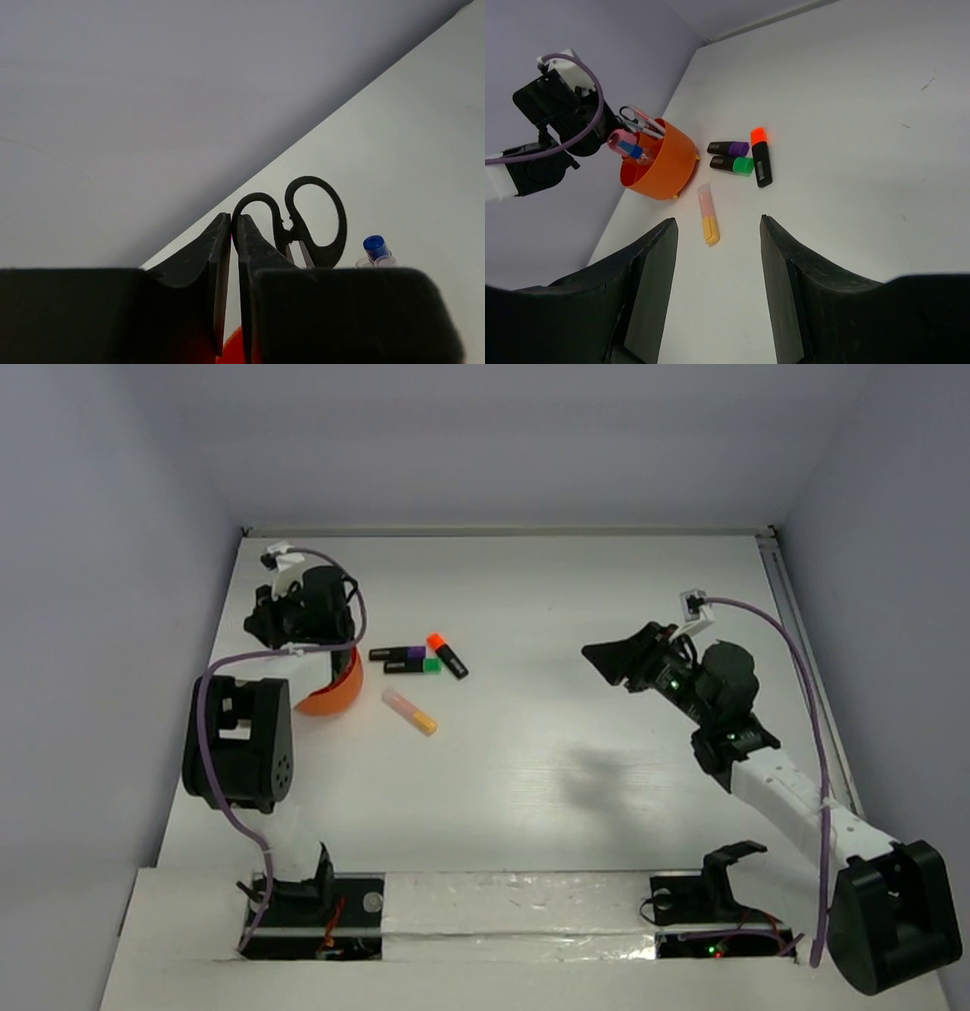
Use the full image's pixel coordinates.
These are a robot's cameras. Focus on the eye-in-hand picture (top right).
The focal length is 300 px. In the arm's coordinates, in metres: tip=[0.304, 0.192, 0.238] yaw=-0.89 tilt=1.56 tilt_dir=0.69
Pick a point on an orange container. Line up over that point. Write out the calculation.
Orange container: pixel (667, 163)
Going straight down, the gripper lands at: (879, 312)
Gap right in the image: about -0.253 m
Gap up in the image: about 0.285 m
Image right, in the arm's axes = (cos(yaw), sin(yaw)) = (cos(-0.89), sin(-0.89)) = (0.629, -0.777)
Image up, in the arm's axes = (-sin(yaw), cos(yaw)) = (0.777, 0.629)
Move = gap right * image right + gap up * image up = -0.253 * (0.629, -0.777) + 0.285 * (0.777, 0.629) = (0.062, 0.376) m
Goal = tip + move = (0.304, 0.192) + (0.062, 0.376) = (0.366, 0.568) m
Length of the move = sqrt(0.062^2 + 0.376^2) = 0.381 m
Lined up already (within 0.02 m)? 0.381 >= 0.02, so no
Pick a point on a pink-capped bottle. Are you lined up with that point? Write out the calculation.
Pink-capped bottle: pixel (621, 143)
Going straight down, the gripper lands at: (879, 312)
Gap right in the image: about -0.274 m
Gap up in the image: about 0.289 m
Image right, in the arm's axes = (cos(yaw), sin(yaw)) = (cos(-0.89), sin(-0.89)) = (0.629, -0.777)
Image up, in the arm's axes = (-sin(yaw), cos(yaw)) = (0.777, 0.629)
Move = gap right * image right + gap up * image up = -0.274 * (0.629, -0.777) + 0.289 * (0.777, 0.629) = (0.052, 0.395) m
Goal = tip + move = (0.304, 0.192) + (0.052, 0.395) = (0.356, 0.587) m
Length of the move = sqrt(0.052^2 + 0.395^2) = 0.398 m
Lined up (within 0.02 m)? 0.398 >= 0.02, so no
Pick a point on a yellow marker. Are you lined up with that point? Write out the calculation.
Yellow marker: pixel (708, 216)
Going straight down, the gripper lands at: (879, 312)
Gap right in the image: about -0.208 m
Gap up in the image: about 0.184 m
Image right, in the arm's axes = (cos(yaw), sin(yaw)) = (cos(-0.89), sin(-0.89)) = (0.629, -0.777)
Image up, in the arm's axes = (-sin(yaw), cos(yaw)) = (0.777, 0.629)
Move = gap right * image right + gap up * image up = -0.208 * (0.629, -0.777) + 0.184 * (0.777, 0.629) = (0.012, 0.277) m
Goal = tip + move = (0.304, 0.192) + (0.012, 0.277) = (0.316, 0.469) m
Length of the move = sqrt(0.012^2 + 0.277^2) = 0.277 m
Lined up (within 0.02 m)? 0.277 >= 0.02, so no
